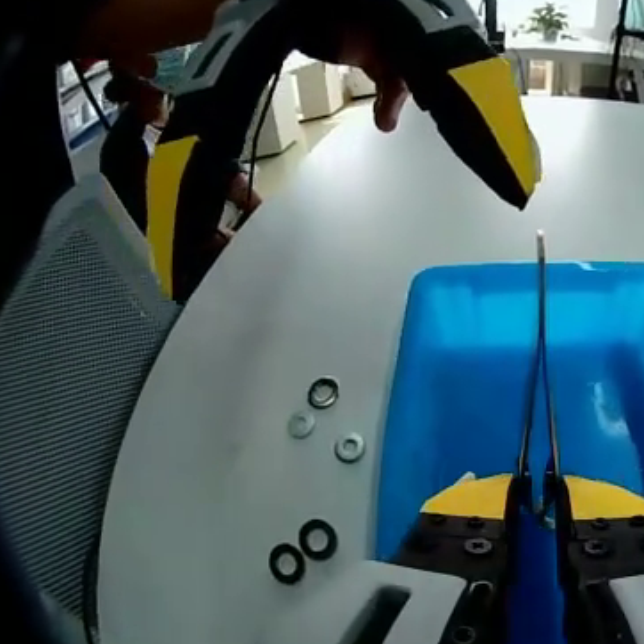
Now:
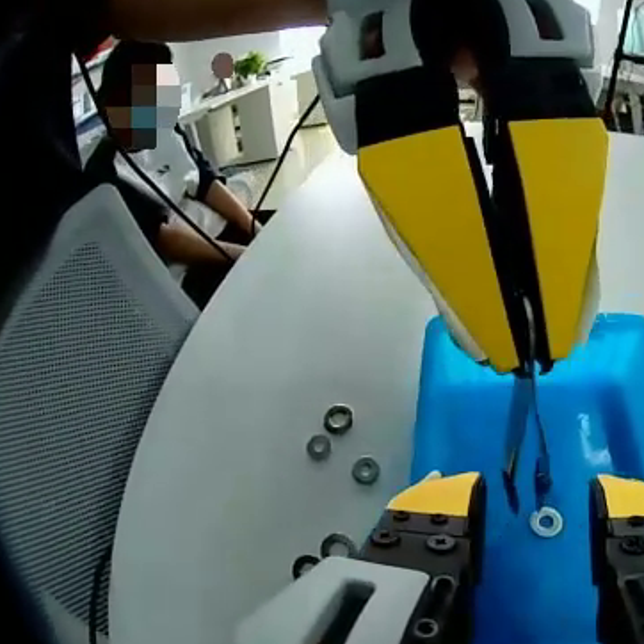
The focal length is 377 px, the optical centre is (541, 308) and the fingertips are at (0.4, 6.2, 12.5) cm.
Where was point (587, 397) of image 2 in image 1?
[598, 359]
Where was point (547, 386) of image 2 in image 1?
[552, 349]
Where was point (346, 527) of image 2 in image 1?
[327, 511]
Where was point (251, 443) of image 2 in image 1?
[234, 424]
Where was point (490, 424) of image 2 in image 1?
[488, 394]
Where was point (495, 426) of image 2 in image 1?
[494, 394]
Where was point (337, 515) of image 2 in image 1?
[319, 498]
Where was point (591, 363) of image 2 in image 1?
[601, 320]
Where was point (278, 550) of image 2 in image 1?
[258, 538]
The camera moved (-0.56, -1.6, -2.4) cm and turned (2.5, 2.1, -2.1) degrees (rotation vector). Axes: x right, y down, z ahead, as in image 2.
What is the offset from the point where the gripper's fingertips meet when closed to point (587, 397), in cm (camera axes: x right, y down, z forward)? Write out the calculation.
Match in image 1: (598, 359)
Lens distortion: too large to triangulate
Depth by eye: about 22.1 cm
Right of the camera: about 2.8 cm
Down from the camera: about 5.4 cm
From the fingertips = (right, down, depth) - fingertips = (2.8, 5.4, 22.1) - (0.4, 6.2, 12.5) = (2.4, -0.8, 9.6) cm
Between the fingers? no
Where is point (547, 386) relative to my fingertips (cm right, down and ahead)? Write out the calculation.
Match in image 1: (552, 349)
Lens distortion: too large to triangulate
Depth by eye: about 22.2 cm
Right of the camera = (x - centre x) * depth / focal length = (547 - 541) * 22.2 / 377 = 0.4 cm
Down from the camera = (y - centre y) * depth / focal length = (386 - 308) * 22.2 / 377 = 4.6 cm
From the fingertips = (right, down, depth) - fingertips = (0.4, 4.6, 22.2) - (0.4, 6.2, 12.5) = (0.0, -1.6, 9.7) cm
Between the fingers? no
